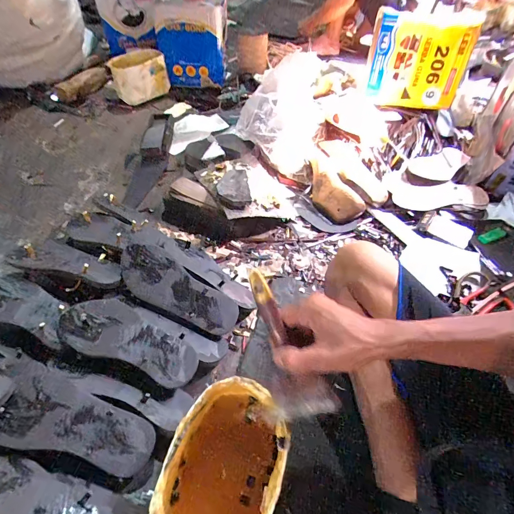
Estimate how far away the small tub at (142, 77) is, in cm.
120.4
